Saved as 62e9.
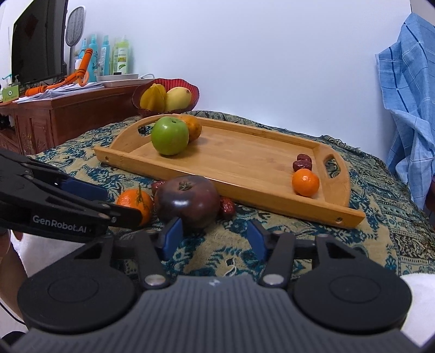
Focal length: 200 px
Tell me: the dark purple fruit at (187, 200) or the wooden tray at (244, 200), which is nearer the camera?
The dark purple fruit.
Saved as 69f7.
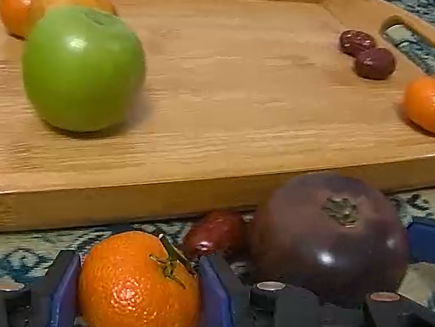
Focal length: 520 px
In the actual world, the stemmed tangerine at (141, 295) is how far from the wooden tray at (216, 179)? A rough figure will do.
9 cm.
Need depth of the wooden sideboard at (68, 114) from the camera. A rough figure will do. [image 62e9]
43 cm.
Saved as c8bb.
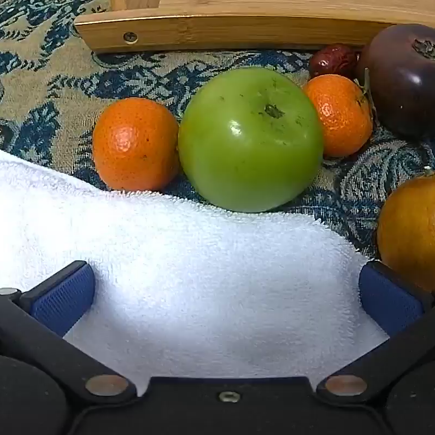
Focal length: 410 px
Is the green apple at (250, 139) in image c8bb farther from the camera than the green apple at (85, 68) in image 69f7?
No.
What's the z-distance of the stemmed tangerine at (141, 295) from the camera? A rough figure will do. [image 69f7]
13 cm.
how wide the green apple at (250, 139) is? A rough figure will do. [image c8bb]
6 cm.
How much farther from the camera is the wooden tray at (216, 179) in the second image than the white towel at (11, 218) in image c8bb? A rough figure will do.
6 cm.
